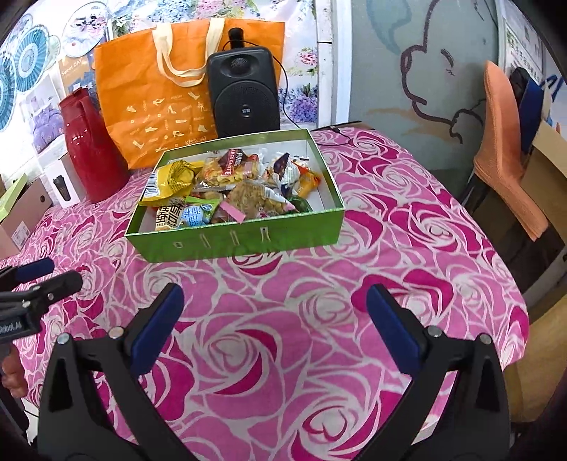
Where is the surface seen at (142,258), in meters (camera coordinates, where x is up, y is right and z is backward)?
(-0.053, -0.197, -0.282)

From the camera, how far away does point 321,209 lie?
32.1 cm

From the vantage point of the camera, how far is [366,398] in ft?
0.45

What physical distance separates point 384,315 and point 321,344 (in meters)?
0.12

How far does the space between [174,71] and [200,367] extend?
469 mm

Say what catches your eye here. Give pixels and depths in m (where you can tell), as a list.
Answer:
- red jug (88, 149)
- green open box (233, 244): 0.260 m
- orange tote bag (166, 95): 0.361 m
- orange-draped chair (506, 149)
- pink-edged packet (253, 200): 0.241 m
- yellow bag (170, 179): 0.263 m

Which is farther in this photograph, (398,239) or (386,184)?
(386,184)

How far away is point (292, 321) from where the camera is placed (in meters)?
0.20

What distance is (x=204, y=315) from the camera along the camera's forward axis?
0.717ft

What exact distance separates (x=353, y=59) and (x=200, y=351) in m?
0.65

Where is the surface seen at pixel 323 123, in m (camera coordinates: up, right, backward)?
(0.267, 0.132, -0.532)

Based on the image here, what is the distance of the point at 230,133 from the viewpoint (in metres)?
0.38

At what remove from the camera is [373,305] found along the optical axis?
0.311 feet

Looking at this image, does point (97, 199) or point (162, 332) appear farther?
point (97, 199)

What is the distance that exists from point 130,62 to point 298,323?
52.1cm

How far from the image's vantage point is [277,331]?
7.77 inches

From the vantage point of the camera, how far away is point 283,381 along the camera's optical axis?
15.9cm
